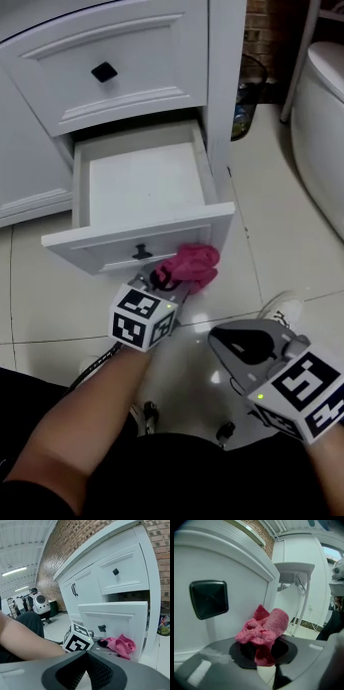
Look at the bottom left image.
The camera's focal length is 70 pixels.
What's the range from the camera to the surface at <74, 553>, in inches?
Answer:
roughly 19.3 in
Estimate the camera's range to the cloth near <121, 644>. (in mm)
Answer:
roughly 181 mm
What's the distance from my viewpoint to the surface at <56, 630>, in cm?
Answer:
roughly 118.2 cm
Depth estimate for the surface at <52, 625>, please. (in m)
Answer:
roughly 1.512 m
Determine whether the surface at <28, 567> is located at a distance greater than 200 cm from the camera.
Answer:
yes
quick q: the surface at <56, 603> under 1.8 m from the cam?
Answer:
no
